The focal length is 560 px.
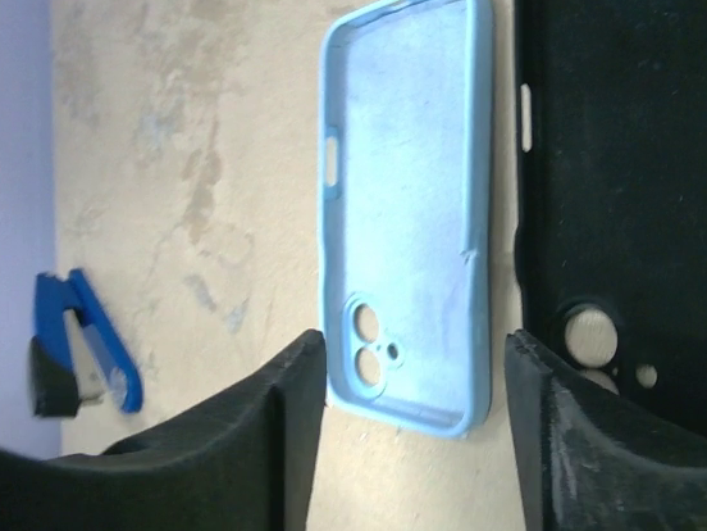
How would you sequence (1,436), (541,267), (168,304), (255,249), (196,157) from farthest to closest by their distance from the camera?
(1,436)
(168,304)
(196,157)
(255,249)
(541,267)

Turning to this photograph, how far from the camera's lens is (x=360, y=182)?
0.725ft

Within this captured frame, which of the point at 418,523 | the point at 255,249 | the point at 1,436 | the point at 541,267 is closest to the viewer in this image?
the point at 541,267

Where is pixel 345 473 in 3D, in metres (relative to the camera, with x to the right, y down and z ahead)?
(-0.003, 0.090, 0.240)

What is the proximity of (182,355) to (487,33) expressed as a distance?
0.268m

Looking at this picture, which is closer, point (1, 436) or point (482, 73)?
point (482, 73)

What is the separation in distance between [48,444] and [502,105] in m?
0.586

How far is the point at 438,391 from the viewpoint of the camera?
195mm

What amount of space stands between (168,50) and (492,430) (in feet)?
0.974

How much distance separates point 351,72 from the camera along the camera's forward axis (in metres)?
0.223

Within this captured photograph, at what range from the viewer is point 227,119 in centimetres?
30.4

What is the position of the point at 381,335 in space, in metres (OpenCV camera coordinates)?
(0.011, 0.027, 0.218)

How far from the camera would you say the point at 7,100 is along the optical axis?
21.48 inches

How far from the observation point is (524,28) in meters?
0.159

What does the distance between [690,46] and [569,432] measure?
0.102 metres

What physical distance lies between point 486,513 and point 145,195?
304 mm

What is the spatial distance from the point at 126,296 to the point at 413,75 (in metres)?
0.301

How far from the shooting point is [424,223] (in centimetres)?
19.7

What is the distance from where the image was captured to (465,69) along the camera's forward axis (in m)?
0.181

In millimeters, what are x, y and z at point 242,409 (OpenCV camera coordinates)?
(-18, 24, 93)

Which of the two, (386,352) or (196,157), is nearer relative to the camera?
(386,352)

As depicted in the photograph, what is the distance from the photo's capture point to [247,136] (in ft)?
0.950

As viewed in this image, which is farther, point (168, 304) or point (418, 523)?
point (168, 304)
